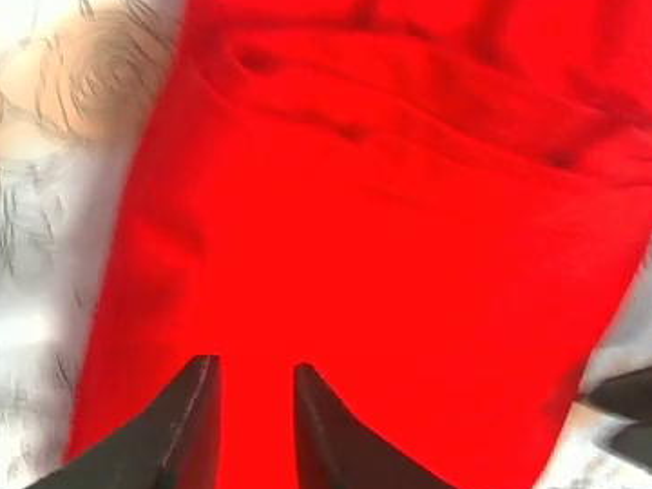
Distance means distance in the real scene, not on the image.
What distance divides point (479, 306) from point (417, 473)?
0.177 metres

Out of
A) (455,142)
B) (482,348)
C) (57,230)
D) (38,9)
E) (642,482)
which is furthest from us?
(642,482)

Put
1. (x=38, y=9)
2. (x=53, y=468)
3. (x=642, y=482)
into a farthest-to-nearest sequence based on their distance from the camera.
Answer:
(x=642, y=482) > (x=53, y=468) > (x=38, y=9)

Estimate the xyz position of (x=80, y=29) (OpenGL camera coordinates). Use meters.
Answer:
(-0.046, 0.040, -0.130)

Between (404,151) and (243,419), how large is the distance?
0.089 meters

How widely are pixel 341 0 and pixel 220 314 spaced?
0.081 m

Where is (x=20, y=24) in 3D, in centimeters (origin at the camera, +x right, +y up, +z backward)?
(-5.4, 3.9, -12.3)

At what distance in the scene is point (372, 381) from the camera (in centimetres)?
24.0

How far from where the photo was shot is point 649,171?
0.930ft

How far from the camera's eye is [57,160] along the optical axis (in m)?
0.139

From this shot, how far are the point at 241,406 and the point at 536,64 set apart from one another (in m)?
0.132

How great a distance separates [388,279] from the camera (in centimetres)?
22.1

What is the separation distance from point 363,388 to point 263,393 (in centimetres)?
4.5

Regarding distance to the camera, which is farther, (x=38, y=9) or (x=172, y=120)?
(x=172, y=120)

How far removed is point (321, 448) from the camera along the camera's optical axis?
93mm

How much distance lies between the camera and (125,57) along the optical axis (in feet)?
0.454

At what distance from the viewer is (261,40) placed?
0.155 meters

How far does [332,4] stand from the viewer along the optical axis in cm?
16.3

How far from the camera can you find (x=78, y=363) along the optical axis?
0.540 feet

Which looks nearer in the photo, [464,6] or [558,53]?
[464,6]

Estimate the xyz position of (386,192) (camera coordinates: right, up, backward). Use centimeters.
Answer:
(1.7, 1.4, -20.3)

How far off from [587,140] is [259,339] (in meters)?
0.132

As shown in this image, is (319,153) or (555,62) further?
(555,62)
